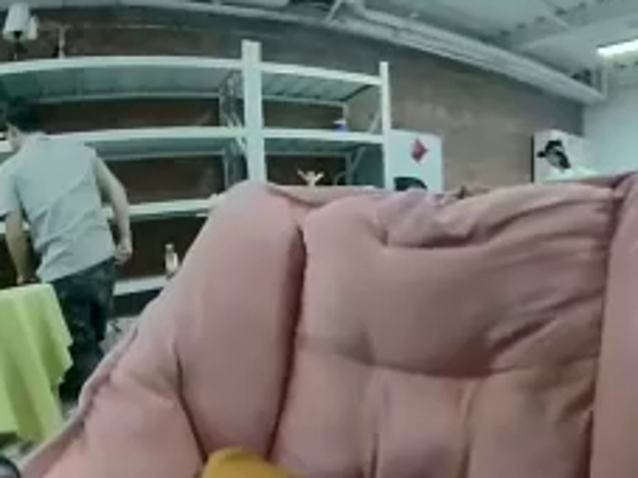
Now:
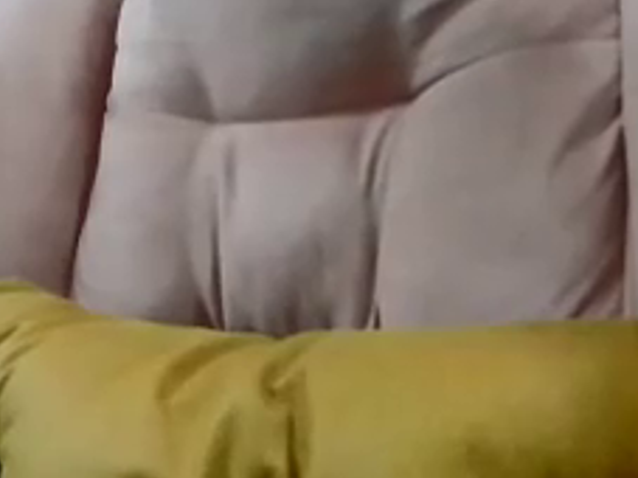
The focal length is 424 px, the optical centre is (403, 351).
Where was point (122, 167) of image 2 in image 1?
[317, 385]
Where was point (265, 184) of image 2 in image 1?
[407, 411]
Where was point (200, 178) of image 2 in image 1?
[368, 402]
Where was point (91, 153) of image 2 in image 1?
[287, 365]
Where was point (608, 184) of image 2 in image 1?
[583, 439]
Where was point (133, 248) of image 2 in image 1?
[329, 438]
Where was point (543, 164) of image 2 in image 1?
[553, 429]
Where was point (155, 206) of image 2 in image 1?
[343, 415]
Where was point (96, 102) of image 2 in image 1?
[290, 333]
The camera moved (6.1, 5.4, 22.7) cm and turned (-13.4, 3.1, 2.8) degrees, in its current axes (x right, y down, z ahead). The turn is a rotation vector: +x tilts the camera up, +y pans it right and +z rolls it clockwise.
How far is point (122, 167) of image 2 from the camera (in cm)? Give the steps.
Match in image 1: (317, 385)
Lens distortion: too large to triangulate
Depth by eye ≈ 23.5 cm
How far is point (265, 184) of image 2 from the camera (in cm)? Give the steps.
Match in image 1: (407, 411)
Lens distortion: too large to triangulate
Depth by eye ≈ 21.9 cm
